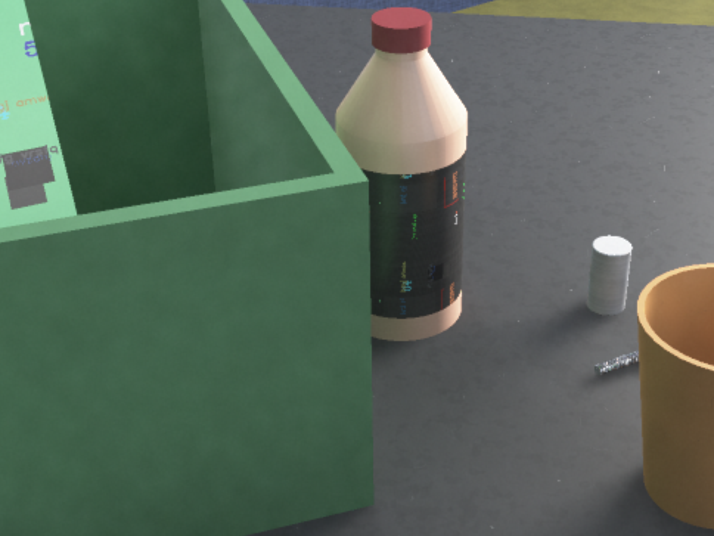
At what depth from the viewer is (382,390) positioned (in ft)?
2.117

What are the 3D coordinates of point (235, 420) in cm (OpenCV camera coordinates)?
(-5.1, 6.4, 52.2)

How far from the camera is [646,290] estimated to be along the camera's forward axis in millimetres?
547

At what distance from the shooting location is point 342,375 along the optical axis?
0.528m

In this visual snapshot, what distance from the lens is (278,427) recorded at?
53.1 cm

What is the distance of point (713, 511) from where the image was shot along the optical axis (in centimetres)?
54.7

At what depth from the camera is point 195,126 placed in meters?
0.767

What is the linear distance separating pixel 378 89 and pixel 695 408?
225 mm

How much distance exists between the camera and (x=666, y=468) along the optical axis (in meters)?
0.548

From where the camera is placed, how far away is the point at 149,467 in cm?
52.1

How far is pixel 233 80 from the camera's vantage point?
0.662m

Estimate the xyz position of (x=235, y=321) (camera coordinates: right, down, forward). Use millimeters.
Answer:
(-49, 21, 496)

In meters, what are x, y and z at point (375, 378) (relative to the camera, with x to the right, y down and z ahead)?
(0.010, 0.059, 0.654)
